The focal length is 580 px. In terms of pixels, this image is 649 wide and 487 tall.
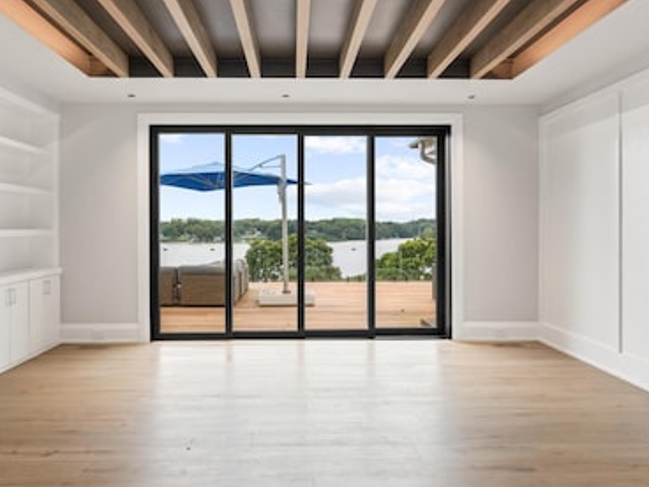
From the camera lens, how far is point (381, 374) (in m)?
4.64

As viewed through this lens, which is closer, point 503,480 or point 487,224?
point 503,480

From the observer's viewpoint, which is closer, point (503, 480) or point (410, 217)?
point (503, 480)

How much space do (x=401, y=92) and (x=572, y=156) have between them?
65.9 inches

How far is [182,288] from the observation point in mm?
6315

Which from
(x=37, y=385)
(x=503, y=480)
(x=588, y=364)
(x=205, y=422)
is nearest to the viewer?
(x=503, y=480)

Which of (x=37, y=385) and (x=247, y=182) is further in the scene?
(x=247, y=182)

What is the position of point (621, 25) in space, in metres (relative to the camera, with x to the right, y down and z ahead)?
(1.87, -1.38, 3.72)

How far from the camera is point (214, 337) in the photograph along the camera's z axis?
19.8ft

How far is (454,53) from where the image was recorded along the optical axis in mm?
4332

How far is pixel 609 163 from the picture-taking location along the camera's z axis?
4.80 metres

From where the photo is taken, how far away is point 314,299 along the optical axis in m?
6.31

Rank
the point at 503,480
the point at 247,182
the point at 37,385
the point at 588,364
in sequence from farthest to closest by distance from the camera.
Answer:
the point at 247,182
the point at 588,364
the point at 37,385
the point at 503,480

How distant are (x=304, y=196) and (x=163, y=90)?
175cm

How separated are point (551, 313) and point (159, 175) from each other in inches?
166

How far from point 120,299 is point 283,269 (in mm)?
1694

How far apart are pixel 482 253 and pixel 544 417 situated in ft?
8.73

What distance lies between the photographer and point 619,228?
4679 mm

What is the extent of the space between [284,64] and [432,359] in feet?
9.45

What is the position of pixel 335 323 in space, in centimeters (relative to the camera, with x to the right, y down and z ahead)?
(12, 85, 625)

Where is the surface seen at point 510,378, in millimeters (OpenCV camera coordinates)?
(1436, 1044, 4590)

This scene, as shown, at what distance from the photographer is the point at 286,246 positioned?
6249mm

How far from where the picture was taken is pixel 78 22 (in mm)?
3707
